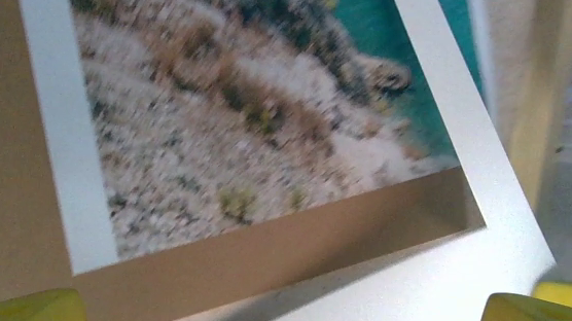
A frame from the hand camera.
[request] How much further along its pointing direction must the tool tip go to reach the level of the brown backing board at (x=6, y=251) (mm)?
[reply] 42 mm
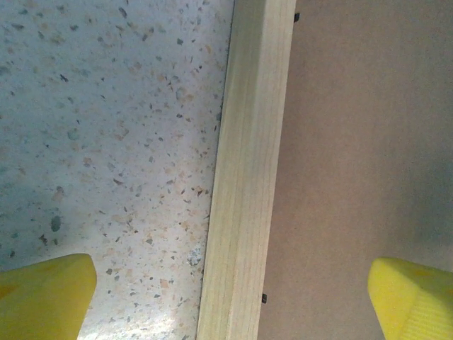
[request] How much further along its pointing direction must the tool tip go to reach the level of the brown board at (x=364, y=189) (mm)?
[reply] 114 mm
